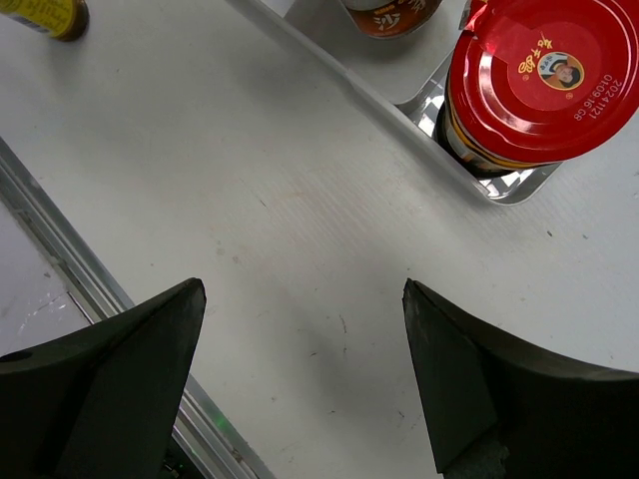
the tray at (x=397, y=75) lateral offset from the jaws ... right by 0.060 m
the tray at (x=397, y=75) axial distance ahead of gripper ... 0.185 m
